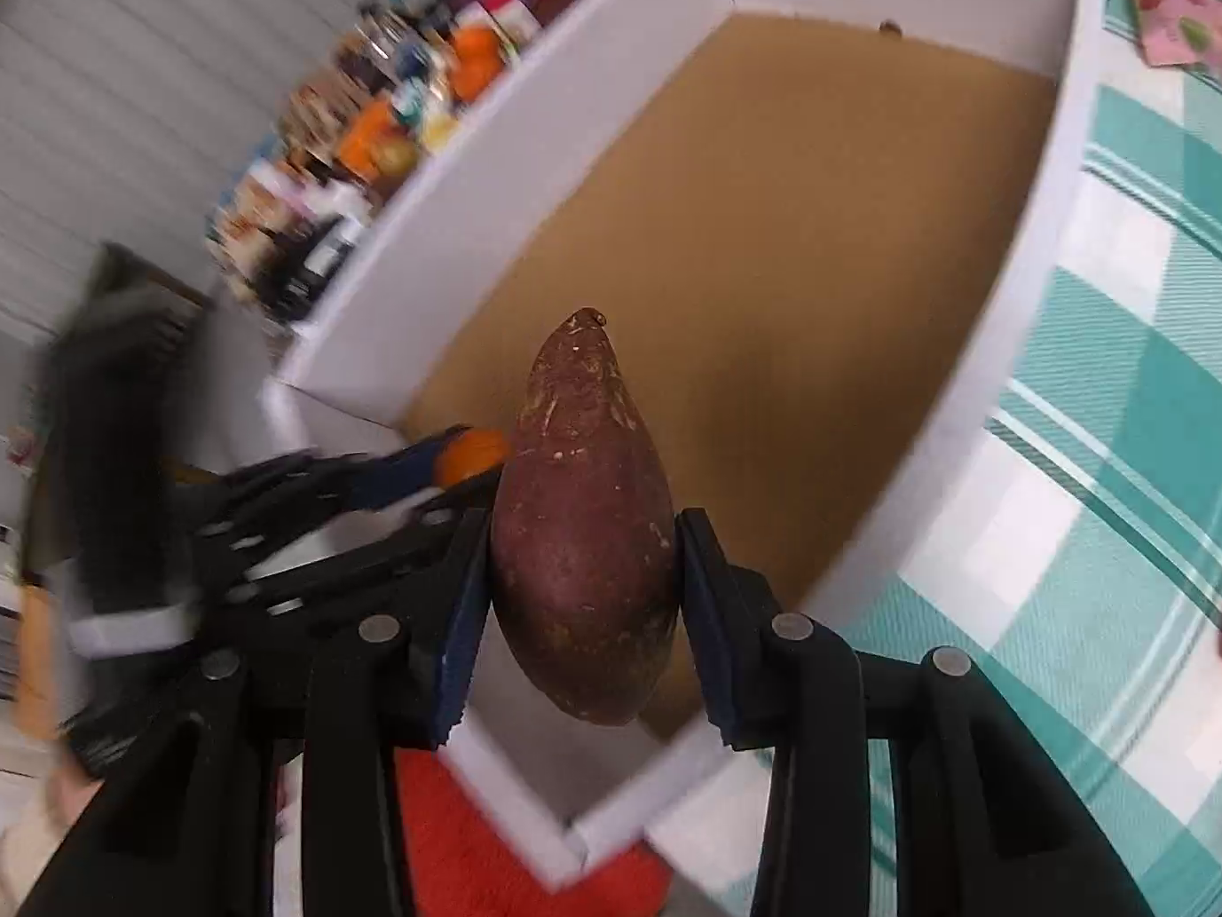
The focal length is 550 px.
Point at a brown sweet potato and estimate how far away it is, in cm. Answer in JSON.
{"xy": [580, 536], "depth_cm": 9.6}
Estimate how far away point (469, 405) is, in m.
0.343
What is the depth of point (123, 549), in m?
0.071
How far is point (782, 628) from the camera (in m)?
0.075
